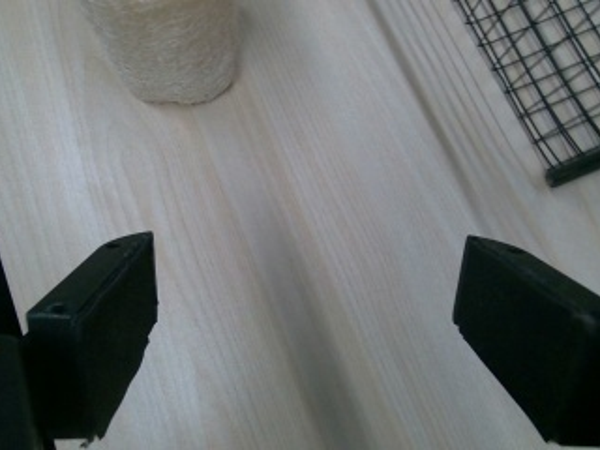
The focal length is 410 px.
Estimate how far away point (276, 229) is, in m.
0.18
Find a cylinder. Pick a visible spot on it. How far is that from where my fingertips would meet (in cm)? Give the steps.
Where the fingertips would meet: pixel (297, 248), depth ≈ 11.2 cm
Cylinder: pixel (169, 47), depth ≈ 15.3 cm
Forward = object depth − fingertip depth = 15.3 − 11.2 = 4.1 cm
Right of the fingertips ≈ -4.5 cm
Down from the fingertips ≈ -7.3 cm
Straight-line distance = √(forward² + right² + down²) = √(4.1² + (-4.5)² + (-7.3)²) = 9.5 cm
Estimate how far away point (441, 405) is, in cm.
16.8
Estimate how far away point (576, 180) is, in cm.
18.0
